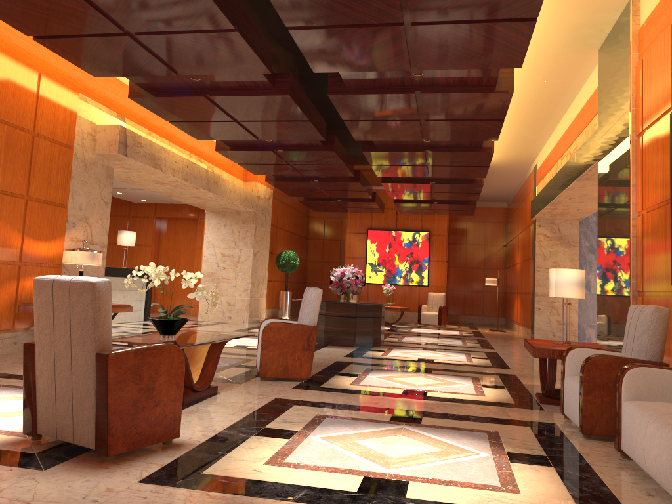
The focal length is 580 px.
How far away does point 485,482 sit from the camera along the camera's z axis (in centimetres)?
306

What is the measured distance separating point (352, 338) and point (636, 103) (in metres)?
5.60

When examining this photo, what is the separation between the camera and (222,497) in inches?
104

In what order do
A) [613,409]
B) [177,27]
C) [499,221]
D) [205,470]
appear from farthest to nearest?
[499,221], [177,27], [613,409], [205,470]

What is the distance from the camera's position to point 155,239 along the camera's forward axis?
16.4 meters

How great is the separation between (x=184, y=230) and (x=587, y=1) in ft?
41.5

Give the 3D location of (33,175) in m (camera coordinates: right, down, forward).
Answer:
(-3.72, -0.66, 7.17)

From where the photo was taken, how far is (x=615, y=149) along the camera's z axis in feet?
21.5

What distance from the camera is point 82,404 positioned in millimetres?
3122

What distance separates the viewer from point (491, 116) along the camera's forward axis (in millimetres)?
7542

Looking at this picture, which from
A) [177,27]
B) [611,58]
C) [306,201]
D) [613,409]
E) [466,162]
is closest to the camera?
[613,409]

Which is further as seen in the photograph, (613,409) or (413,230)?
(413,230)

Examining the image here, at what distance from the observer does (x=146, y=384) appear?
3.23m

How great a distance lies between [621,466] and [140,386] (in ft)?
9.35

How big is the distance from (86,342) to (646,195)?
5.10 metres

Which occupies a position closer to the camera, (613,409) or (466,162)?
(613,409)

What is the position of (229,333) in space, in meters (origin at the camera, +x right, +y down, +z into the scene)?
(-1.02, 1.00, 5.55)

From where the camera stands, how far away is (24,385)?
3.36m

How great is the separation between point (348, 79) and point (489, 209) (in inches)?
565

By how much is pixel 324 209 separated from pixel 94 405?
47.7 ft

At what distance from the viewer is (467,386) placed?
6157 mm

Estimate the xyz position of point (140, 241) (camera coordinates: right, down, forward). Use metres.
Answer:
(-5.50, 0.37, 16.33)

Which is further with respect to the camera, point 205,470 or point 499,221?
point 499,221
